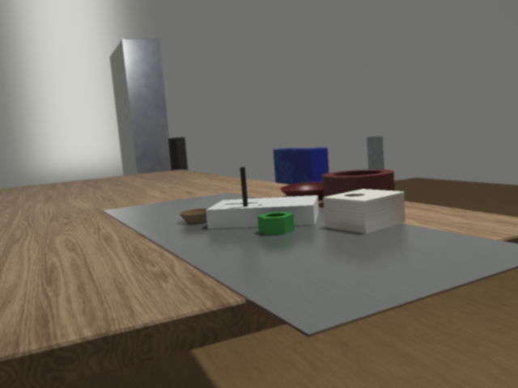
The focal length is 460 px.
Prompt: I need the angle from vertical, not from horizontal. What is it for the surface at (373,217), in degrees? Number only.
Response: 0

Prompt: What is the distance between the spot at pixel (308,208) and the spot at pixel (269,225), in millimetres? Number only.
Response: 67

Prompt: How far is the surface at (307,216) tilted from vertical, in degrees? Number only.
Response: 0

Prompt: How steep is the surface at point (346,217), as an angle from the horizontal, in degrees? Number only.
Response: 90

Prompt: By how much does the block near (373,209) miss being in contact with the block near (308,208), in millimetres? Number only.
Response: 21

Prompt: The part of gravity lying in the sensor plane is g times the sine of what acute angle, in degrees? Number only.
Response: 83

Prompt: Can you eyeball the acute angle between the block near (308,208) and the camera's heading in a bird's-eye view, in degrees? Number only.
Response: 78

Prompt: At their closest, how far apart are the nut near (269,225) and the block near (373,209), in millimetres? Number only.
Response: 38

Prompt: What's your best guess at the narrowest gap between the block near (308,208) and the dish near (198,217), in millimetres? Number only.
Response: 7

